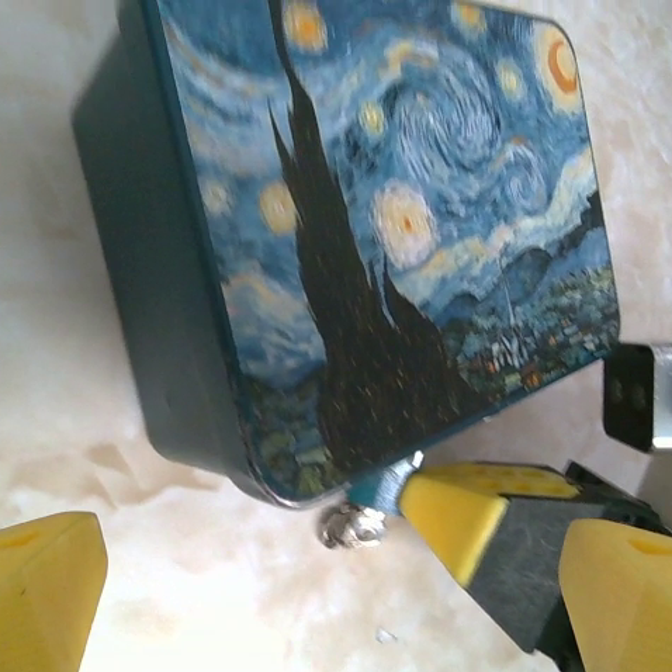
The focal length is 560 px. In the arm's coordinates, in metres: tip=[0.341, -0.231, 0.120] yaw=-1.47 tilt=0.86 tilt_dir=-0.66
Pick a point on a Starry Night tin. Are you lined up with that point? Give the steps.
Starry Night tin: pixel (343, 190)
Where the gripper would land if it went straight down: (128, 481)
Gap right in the picture ≈ 0.023 m
Gap up in the picture ≈ 0.077 m
Picture right, in the arm's axes = (cos(yaw), sin(yaw)) = (cos(-1.47), sin(-1.47)) = (0.101, -0.995)
Picture up, in the arm's axes = (-sin(yaw), cos(yaw)) = (0.995, 0.101)
Move = gap right × picture right + gap up × picture up = 0.023 × (0.101, -0.995) + 0.077 × (0.995, 0.101) = (0.079, -0.015) m
Target = tip + move = (0.341, -0.231) + (0.079, -0.015) = (0.420, -0.246) m
Length of the move = √(0.079² + (-0.015)²) = 0.080 m
Lined up (within 0.02 m)? 0.080 ≥ 0.02, so no
